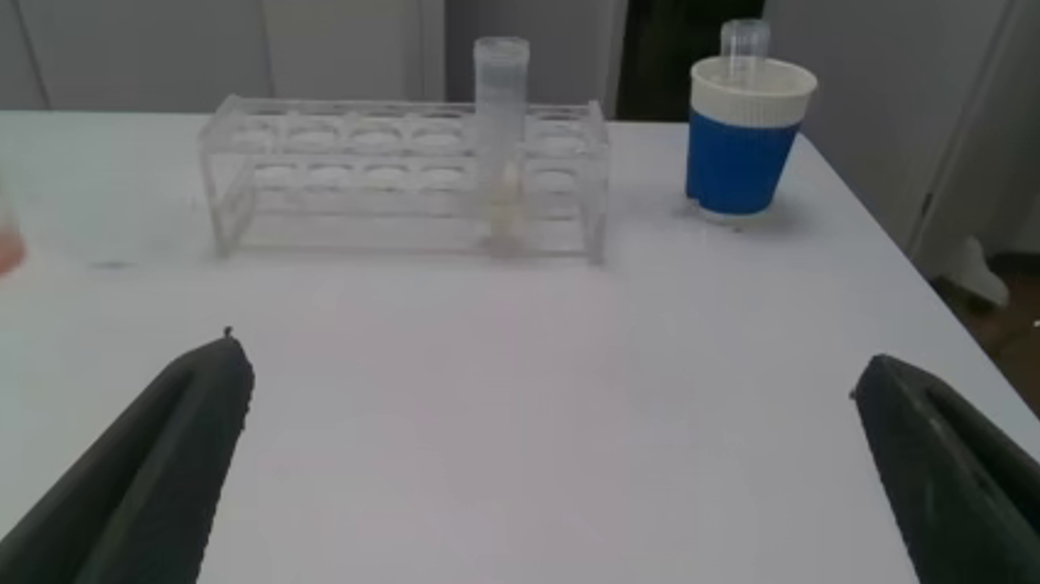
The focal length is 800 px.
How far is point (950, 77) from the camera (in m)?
1.431
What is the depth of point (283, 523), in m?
0.325
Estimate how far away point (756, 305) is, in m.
0.459
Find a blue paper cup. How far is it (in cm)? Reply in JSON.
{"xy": [746, 119], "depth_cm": 48.8}
